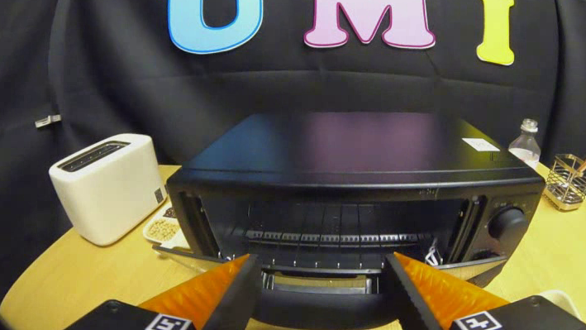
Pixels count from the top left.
Distance of the control knob at [507, 222] from the lens? A rough figure will do.
=> The camera is 16 centimeters from the control knob at [507, 222].
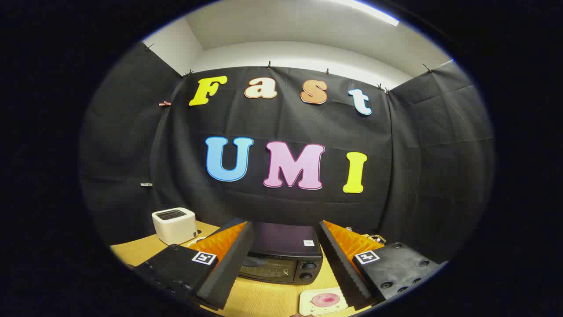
Distance of the spot at pixel [332, 62] from the lens? A rough figure will do.
=> The camera is 98 centimeters from the spot at pixel [332, 62].
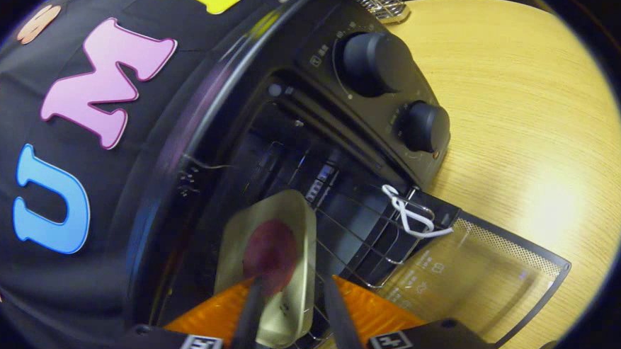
Distance of the spot at pixel [163, 71] from the lens? A rough figure will do.
=> The camera is 45 centimeters from the spot at pixel [163, 71].
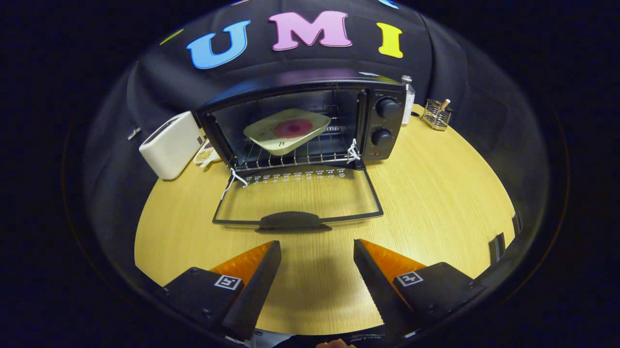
Distance of the dark handle at [290, 221] from the lens? A rough figure will do.
=> The camera is 21 centimeters from the dark handle at [290, 221].
